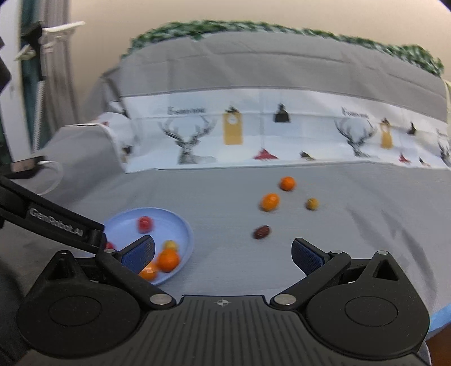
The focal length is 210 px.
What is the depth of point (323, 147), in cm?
67.1
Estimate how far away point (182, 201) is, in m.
0.486
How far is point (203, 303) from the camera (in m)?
0.056
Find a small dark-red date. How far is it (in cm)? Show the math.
Position in the image: (262, 231)
Edges: (252, 237), (270, 227)
Apparent span = sqrt((270 - 252)**2 + (237 - 227)**2) = 21 px
Physical span ~ 3.8 cm
Depth = focal length * physical span / apparent span = 210 * 3.8 / 21 = 38.0 cm
